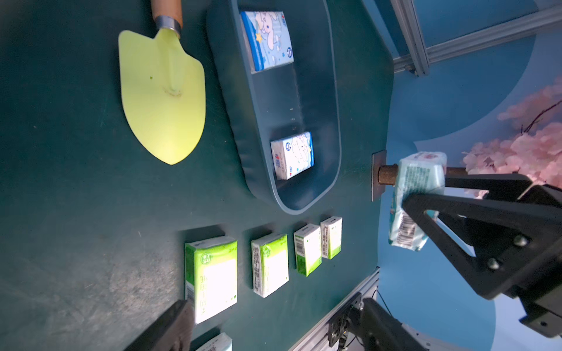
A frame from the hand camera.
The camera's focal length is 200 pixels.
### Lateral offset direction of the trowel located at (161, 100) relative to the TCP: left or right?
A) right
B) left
B

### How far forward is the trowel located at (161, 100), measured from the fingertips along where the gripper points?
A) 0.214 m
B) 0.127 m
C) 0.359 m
B

